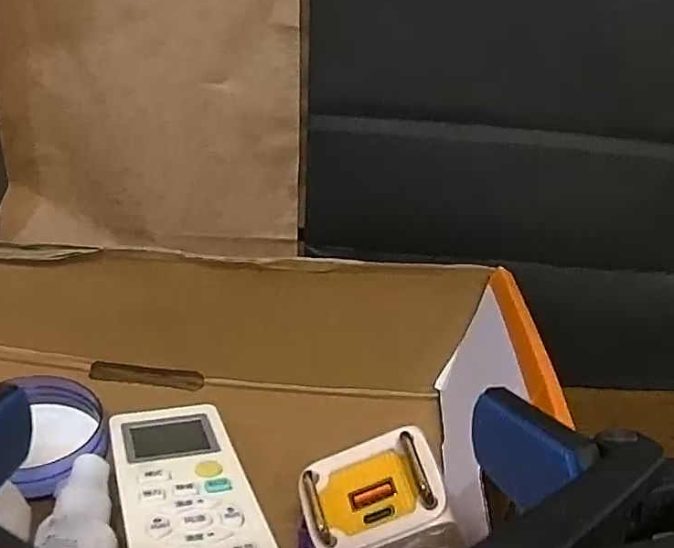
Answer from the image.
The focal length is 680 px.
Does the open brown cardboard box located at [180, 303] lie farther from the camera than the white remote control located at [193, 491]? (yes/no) Yes
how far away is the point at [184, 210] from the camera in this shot 14.0 inches
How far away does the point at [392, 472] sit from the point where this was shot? 7.3 inches
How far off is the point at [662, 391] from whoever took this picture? 12.8 inches
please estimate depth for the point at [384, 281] 11.5 inches
